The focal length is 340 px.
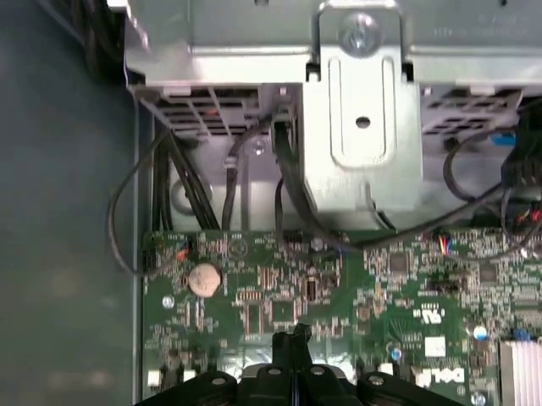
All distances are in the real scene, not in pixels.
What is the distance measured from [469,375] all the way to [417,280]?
2.73 inches

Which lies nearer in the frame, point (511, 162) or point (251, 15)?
point (251, 15)

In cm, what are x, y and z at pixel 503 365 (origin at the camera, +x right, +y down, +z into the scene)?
(14.8, 10.0, 21.0)

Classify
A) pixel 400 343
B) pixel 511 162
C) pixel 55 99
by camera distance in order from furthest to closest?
1. pixel 400 343
2. pixel 511 162
3. pixel 55 99

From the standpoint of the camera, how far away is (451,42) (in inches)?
5.43

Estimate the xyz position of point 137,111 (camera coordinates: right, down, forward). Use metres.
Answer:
(-0.083, -0.061, 0.210)

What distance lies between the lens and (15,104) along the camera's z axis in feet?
0.369

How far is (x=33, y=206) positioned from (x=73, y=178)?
0.028 metres

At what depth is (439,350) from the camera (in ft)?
0.699

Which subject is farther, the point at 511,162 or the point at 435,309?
the point at 435,309

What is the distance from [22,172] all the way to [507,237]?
0.852 feet

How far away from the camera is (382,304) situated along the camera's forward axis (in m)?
0.214

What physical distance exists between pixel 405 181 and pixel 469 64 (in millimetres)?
58

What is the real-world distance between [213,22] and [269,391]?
0.136 m

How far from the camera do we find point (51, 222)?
0.129 meters

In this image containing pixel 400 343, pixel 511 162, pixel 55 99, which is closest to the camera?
pixel 55 99

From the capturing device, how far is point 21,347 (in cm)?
11.2

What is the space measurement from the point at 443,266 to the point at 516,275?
48mm

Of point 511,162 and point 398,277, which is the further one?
point 398,277

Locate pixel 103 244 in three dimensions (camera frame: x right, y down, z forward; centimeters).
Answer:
(-8.4, 1.9, 17.0)

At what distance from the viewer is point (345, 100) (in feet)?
0.448

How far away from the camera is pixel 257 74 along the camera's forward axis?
0.456ft

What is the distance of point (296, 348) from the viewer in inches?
5.34
